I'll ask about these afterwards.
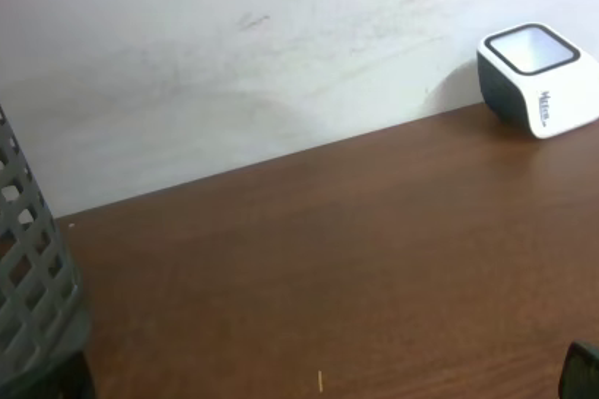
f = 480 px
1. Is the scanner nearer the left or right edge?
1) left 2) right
2)
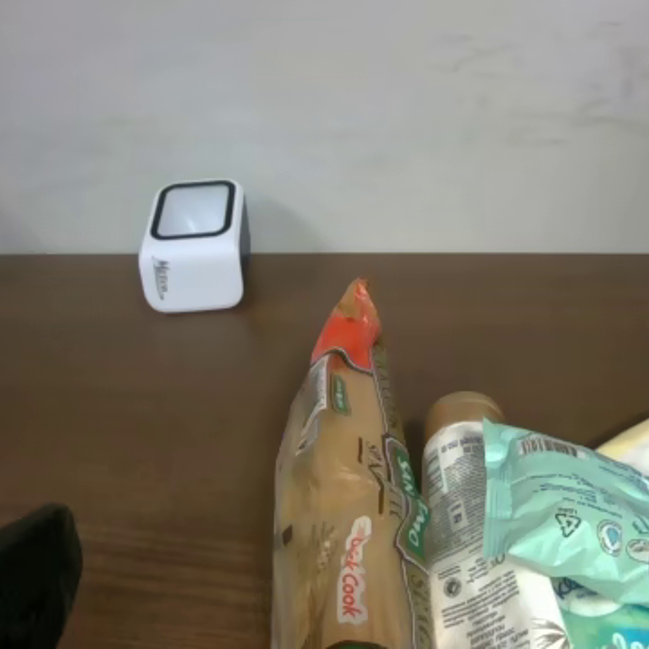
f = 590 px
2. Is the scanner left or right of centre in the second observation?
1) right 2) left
2)
